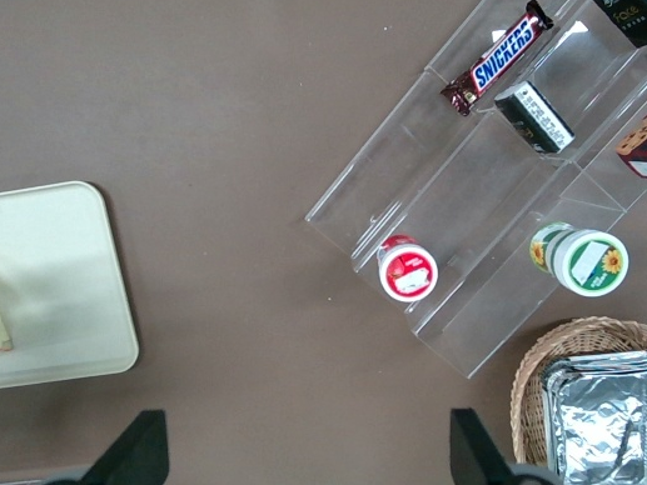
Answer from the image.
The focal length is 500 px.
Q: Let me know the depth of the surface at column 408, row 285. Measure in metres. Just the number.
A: 0.411
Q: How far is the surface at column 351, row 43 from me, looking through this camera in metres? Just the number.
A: 0.575
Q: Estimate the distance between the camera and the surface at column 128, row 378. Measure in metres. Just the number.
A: 0.675
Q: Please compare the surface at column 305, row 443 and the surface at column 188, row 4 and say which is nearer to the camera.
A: surface at column 188, row 4
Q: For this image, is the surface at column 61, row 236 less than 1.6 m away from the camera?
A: yes
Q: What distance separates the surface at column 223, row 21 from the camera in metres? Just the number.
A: 0.580
